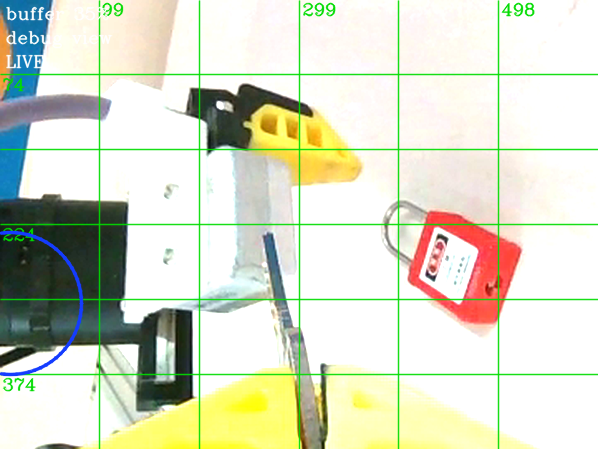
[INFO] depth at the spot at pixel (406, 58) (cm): 37.4
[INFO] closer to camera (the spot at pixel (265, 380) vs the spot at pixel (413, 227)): spot at pixel (265, 380)
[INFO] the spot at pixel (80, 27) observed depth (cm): 73.4
